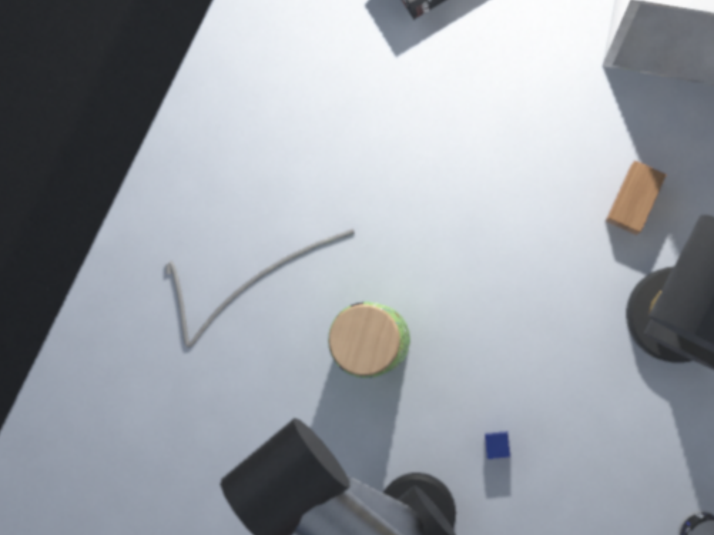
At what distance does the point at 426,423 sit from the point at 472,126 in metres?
0.34

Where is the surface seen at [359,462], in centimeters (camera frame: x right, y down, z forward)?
(0.3, 22.3, 137.1)

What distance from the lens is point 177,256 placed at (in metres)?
1.41

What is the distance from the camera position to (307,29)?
4.607ft

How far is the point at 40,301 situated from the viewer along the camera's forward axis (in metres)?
2.28

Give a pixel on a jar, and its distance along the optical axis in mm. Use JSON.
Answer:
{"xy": [368, 340], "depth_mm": 1246}

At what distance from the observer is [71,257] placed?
2.28 metres

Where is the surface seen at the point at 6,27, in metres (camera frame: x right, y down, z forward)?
(-0.678, -0.463, 2.319)

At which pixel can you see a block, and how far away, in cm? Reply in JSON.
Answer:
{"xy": [498, 445], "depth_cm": 132.8}

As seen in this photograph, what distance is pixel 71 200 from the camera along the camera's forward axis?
2286mm

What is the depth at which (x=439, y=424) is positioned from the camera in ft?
4.47

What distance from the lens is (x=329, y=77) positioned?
55.04 inches

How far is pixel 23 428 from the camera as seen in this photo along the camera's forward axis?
4.648ft
